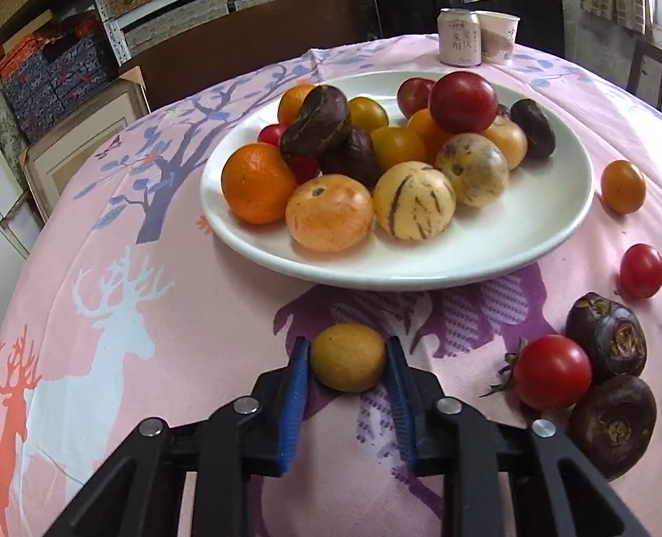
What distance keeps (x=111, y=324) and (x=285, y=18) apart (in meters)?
1.121

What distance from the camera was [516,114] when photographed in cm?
16.1

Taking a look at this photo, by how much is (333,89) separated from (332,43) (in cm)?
106.2

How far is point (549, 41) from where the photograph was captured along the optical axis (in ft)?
2.941

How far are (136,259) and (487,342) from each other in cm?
22.7

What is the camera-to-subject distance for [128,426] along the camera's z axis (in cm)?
11.9

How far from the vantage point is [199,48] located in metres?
0.827

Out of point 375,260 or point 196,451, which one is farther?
point 375,260

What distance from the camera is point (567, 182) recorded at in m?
0.143

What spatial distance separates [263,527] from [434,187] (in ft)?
0.525

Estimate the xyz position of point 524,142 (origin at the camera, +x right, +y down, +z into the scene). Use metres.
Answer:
(0.118, -0.078, 0.157)

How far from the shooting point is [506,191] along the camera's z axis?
0.167 metres

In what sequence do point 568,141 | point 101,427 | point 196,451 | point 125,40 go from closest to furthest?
point 196,451
point 101,427
point 568,141
point 125,40

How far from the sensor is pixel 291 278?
0.163 meters

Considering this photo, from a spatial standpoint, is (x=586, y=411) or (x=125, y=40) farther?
(x=125, y=40)

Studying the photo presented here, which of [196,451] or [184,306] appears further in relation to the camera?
[184,306]

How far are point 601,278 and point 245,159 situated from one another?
20.0 centimetres

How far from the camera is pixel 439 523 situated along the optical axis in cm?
8.0

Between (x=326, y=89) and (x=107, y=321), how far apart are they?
191mm

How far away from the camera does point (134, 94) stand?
81.2 cm

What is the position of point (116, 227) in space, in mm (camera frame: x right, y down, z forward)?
(-195, -36, 237)

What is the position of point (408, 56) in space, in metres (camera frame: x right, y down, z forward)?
(0.118, -0.338, 0.408)

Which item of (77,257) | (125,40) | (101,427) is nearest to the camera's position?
(101,427)
